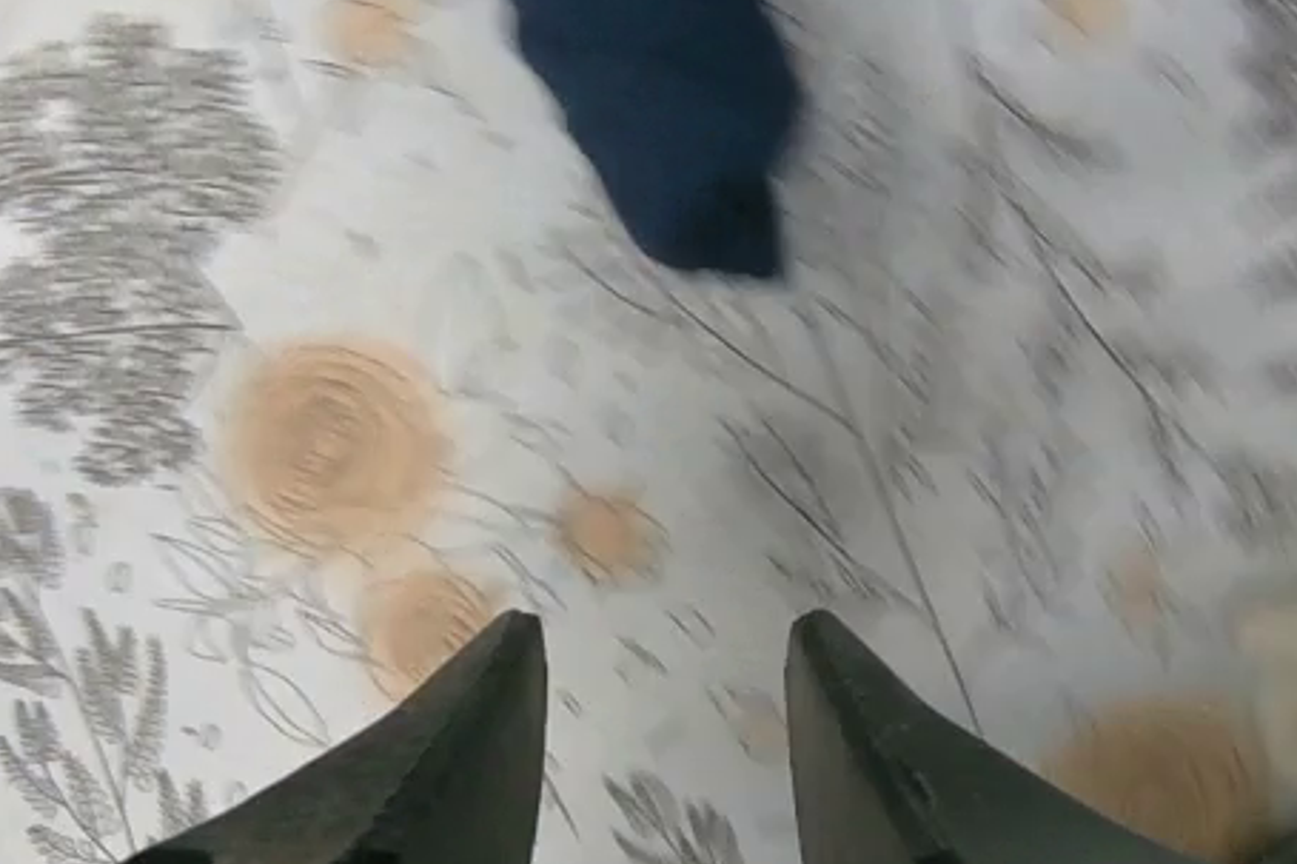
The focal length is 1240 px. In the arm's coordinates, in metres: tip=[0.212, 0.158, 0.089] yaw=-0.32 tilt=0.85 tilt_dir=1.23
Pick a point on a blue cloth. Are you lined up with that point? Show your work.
Blue cloth: at (645, 32)
Where the gripper would land if it went straight down: (657, 571)
Error right in the picture ≈ -0.002 m
Error up in the picture ≈ 0.098 m
Picture right, in the arm's axes = (cos(yaw), sin(yaw)) = (cos(-0.32), sin(-0.32)) = (0.949, -0.315)
Picture up, in the arm's axes = (-sin(yaw), cos(yaw)) = (0.315, 0.949)
Move = error right · picture right + error up · picture up = -0.002 · (0.949, -0.315) + 0.098 · (0.315, 0.949) = (0.029, 0.094) m
Goal = tip + move = (0.212, 0.158) + (0.029, 0.094) = (0.241, 0.252) m
Distance to move = √(0.029² + 0.094²) = 0.098 m
Lined up (within 0.02 m)? 0.098 ≥ 0.02, so no
